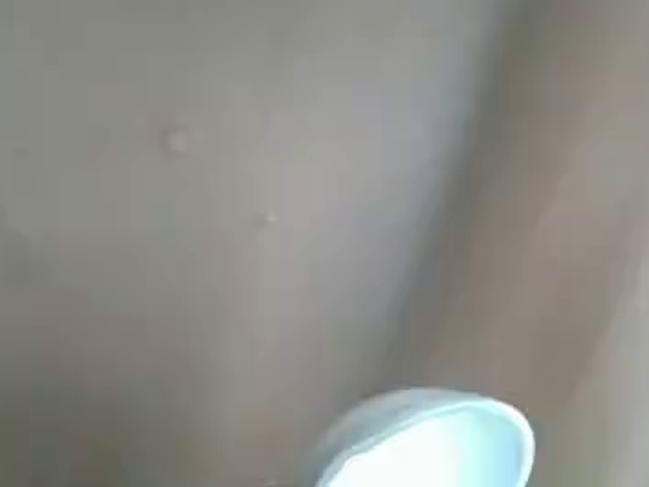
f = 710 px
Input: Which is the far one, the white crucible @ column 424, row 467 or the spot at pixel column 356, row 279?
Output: the spot at pixel column 356, row 279
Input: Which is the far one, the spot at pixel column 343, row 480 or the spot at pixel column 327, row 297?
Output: the spot at pixel column 327, row 297
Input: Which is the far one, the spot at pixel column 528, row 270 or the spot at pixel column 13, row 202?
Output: the spot at pixel column 528, row 270
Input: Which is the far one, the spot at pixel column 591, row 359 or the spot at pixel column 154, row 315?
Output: the spot at pixel column 591, row 359
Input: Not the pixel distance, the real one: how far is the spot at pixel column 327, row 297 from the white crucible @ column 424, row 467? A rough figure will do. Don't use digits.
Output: thirty centimetres
